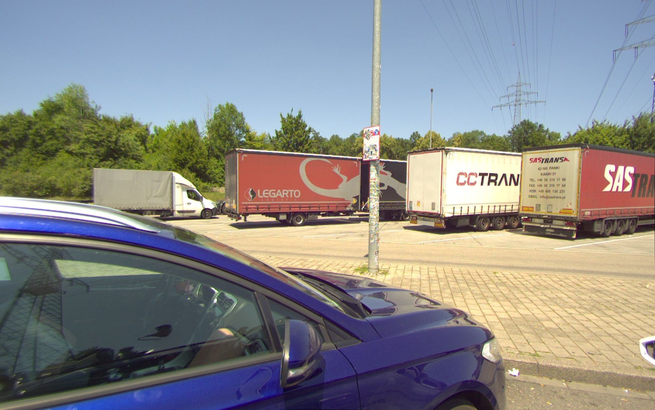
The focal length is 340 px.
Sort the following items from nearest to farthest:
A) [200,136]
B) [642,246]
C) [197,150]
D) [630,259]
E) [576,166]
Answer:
1. [630,259]
2. [642,246]
3. [576,166]
4. [197,150]
5. [200,136]

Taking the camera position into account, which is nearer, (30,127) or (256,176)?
(256,176)

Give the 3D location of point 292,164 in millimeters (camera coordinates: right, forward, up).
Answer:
(-2109, 18792, 2332)

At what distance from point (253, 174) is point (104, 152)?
27472 millimetres

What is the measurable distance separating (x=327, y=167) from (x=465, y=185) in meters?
7.70

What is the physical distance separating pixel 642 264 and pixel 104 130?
143 feet

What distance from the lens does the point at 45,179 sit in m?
27.8

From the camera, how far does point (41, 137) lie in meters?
39.5

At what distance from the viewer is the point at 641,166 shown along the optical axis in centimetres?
1753

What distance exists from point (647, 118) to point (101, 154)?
195ft

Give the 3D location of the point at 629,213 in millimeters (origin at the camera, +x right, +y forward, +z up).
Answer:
(15305, 17160, -295)

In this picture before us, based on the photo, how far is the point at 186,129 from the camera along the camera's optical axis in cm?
4272

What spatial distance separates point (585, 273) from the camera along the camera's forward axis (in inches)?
269

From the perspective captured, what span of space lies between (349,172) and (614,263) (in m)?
14.0

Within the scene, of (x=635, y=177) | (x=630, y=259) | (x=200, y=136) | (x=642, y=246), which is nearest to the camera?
(x=630, y=259)

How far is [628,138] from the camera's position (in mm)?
36014

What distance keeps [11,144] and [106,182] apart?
27.9 m

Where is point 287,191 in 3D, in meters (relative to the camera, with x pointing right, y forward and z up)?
(-2.37, 18.74, 0.84)

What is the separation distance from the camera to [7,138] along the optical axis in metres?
37.0

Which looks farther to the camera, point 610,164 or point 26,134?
point 26,134

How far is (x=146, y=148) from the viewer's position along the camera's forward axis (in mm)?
42859

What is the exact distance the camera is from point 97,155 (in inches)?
1408

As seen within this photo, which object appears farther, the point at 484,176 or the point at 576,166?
the point at 484,176
